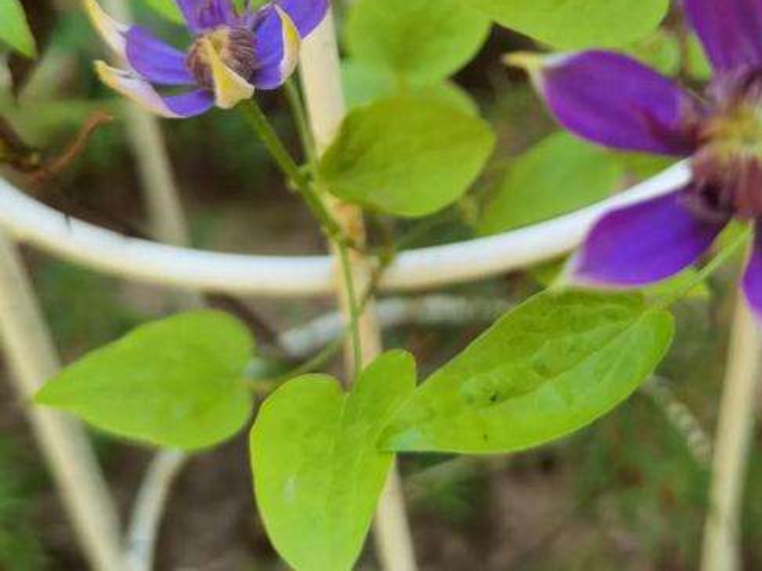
What distance is the large purple clematis flower at <750, 141> from the camera at?
Answer:
39.0 centimeters
The large purple clematis flower at <750, 141> from the green leaf at <537, 374>, distance?
Answer:
7.3 centimeters
Compared with the purple petal at <620, 102>, is the flower stem at <323, 221> closer to the camera? Reply YES or NO.
Answer:
NO
What depth does the camera see the dark purple flower center at <761, 152> at?
Answer:
38.9 centimeters
Please give distance of the flower stem at <323, 221> from the purple petal at <620, 102>.
Answer:
10.3 centimeters
How much distance separates the camera from the green leaf at <537, 374>?
Answer:
42.6 centimeters
what is distance of the point at <129, 43> to the camera
Answer:
43.0 centimeters
